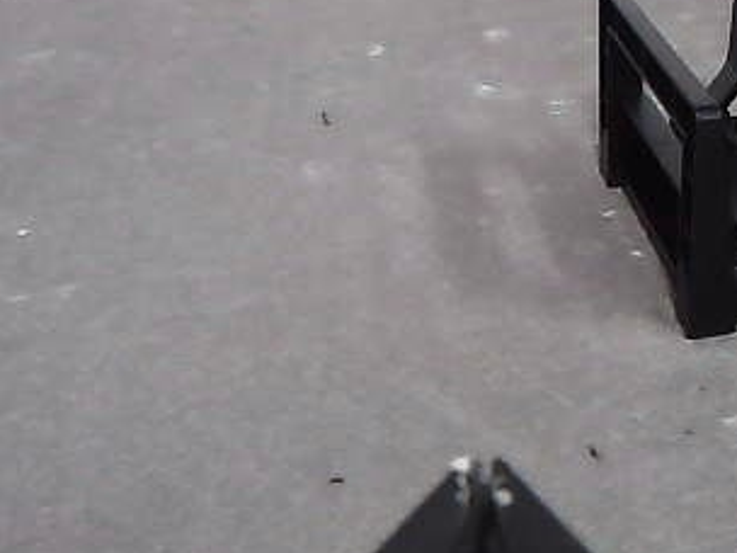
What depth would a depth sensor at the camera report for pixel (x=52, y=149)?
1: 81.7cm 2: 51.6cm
2
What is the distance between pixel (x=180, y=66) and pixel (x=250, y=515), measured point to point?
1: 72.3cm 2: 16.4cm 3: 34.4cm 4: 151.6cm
3
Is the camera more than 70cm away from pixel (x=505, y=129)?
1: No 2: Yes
1
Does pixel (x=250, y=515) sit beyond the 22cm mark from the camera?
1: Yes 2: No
1
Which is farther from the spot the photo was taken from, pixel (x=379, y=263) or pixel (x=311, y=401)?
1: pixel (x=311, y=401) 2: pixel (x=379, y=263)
2
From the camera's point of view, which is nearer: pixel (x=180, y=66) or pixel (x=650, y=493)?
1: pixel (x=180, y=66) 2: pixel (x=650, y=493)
2
